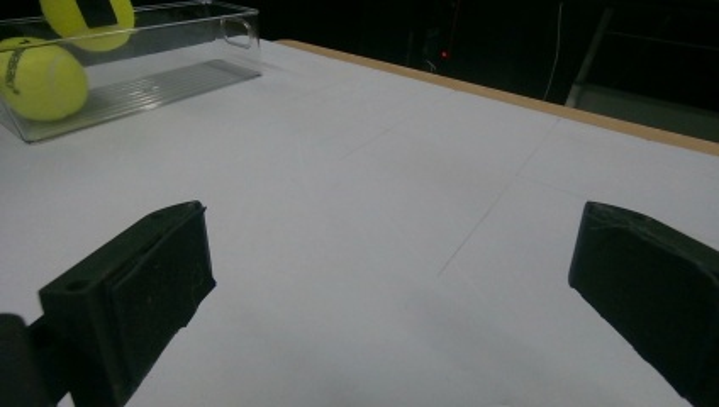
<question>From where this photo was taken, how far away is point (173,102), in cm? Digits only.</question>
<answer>37.5</answer>
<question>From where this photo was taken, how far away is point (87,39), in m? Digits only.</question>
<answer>0.292</answer>
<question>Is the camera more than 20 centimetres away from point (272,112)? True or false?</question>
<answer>true</answer>
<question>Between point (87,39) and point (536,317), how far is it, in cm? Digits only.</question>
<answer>37.3</answer>
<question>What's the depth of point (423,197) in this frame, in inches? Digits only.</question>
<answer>10.1</answer>
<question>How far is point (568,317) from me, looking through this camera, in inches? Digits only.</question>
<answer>7.1</answer>
